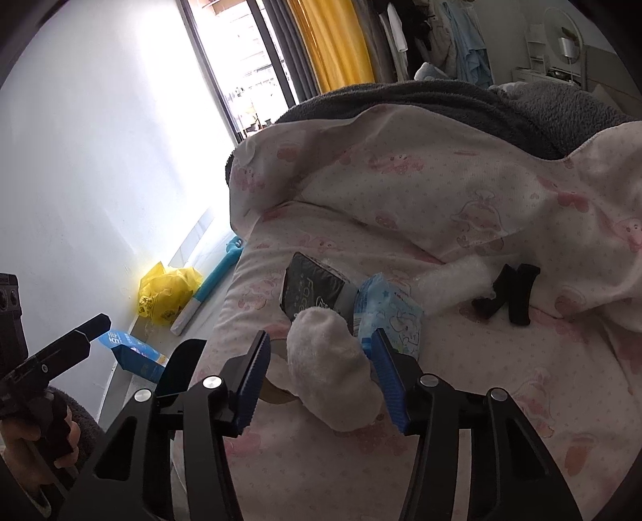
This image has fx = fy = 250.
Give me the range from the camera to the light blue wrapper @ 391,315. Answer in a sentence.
The camera is 15 centimetres from the light blue wrapper @ 391,315.
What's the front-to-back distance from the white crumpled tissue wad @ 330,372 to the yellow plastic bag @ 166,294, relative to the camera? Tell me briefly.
79 centimetres behind.
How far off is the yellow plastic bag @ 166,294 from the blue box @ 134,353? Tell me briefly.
Best guess: 36 centimetres.
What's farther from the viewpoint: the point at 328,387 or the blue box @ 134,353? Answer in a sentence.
My answer is the blue box @ 134,353.
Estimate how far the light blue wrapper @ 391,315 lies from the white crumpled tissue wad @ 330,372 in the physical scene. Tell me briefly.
About 6 centimetres apart.
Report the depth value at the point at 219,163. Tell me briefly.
About 178 centimetres from the camera.
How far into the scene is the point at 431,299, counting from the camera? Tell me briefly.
Depth: 19 centimetres.
